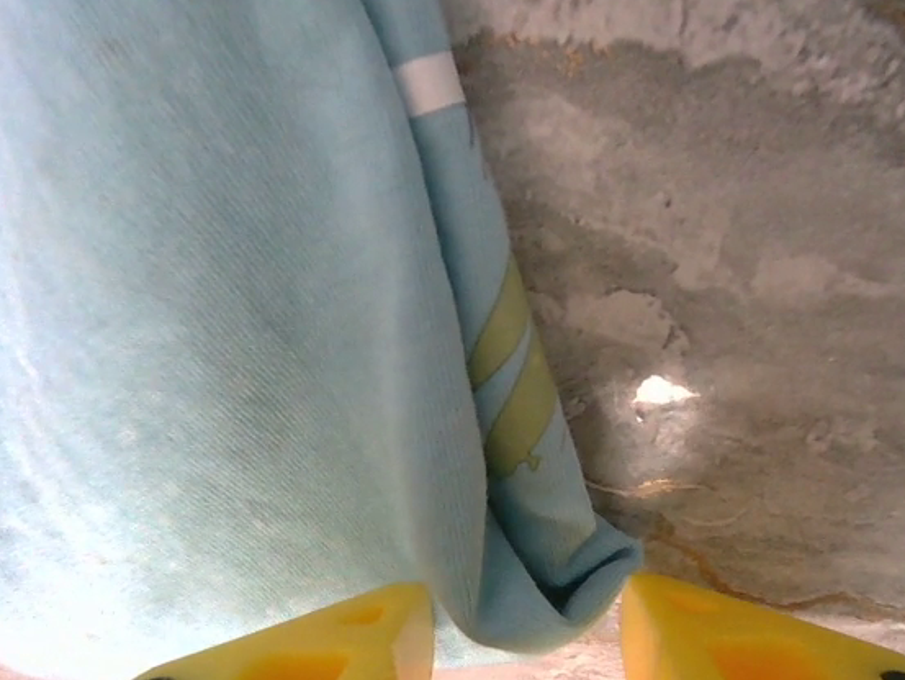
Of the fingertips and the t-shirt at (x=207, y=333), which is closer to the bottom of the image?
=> The fingertips.
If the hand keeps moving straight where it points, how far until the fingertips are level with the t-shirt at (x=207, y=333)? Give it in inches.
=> 0.4
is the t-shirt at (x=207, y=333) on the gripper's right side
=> Nope.
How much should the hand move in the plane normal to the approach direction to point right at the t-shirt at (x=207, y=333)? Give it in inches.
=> left by 1.7 and up by 1.5
